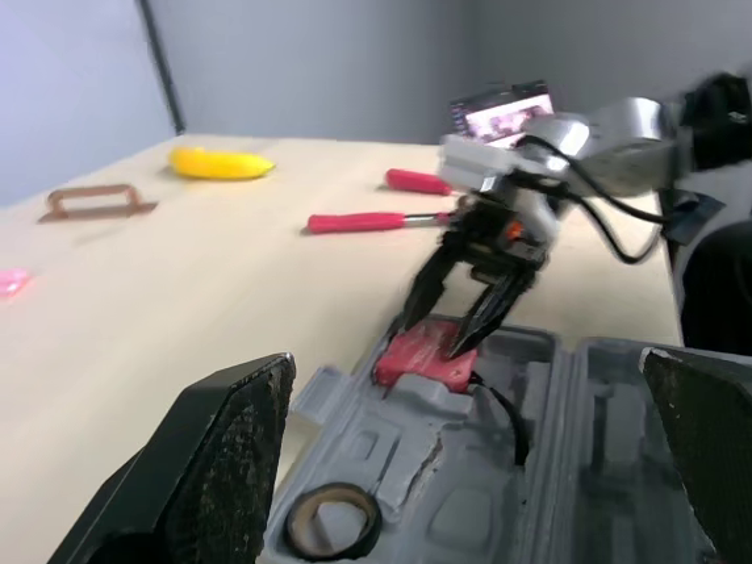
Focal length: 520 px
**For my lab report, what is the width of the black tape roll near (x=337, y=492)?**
1.8 inches

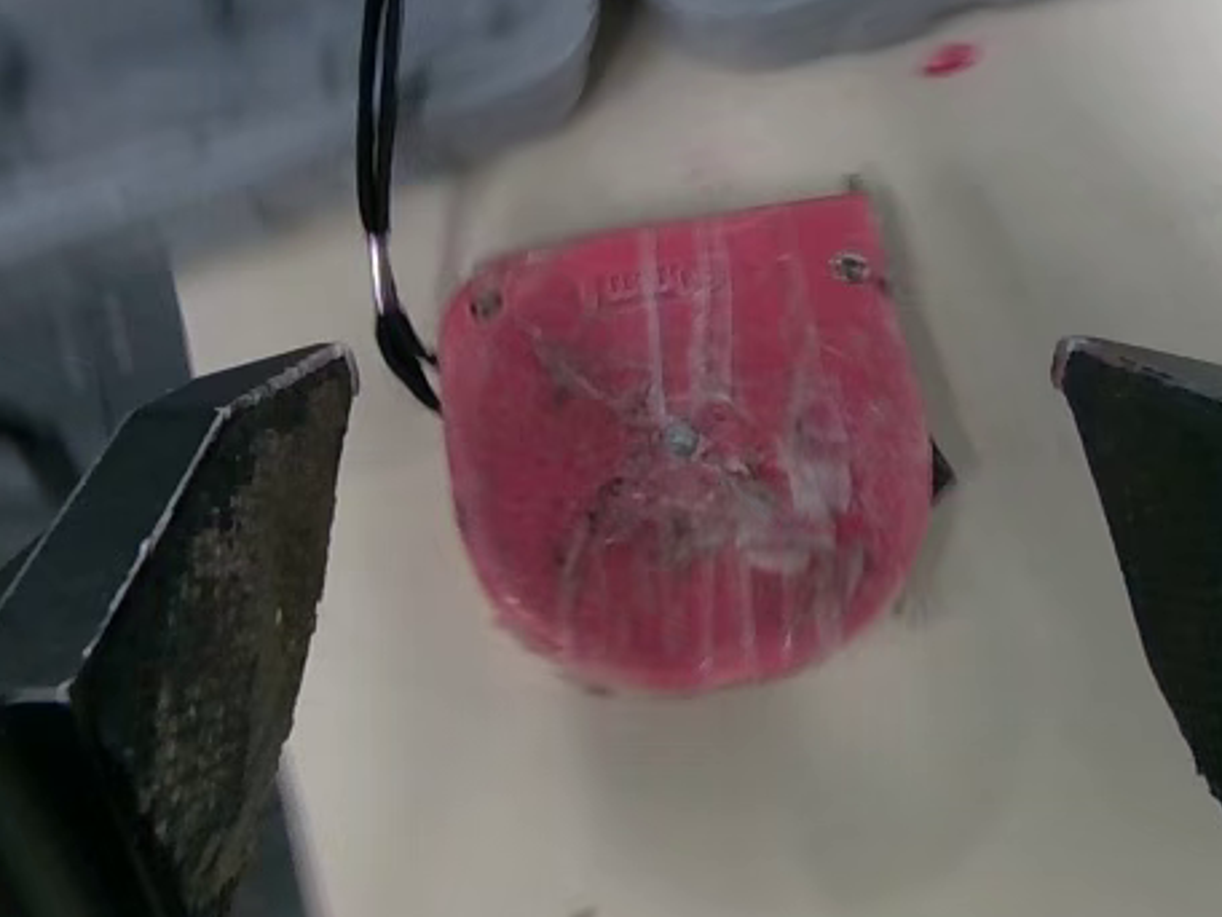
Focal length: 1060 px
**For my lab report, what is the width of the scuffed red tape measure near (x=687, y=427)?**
2.2 inches

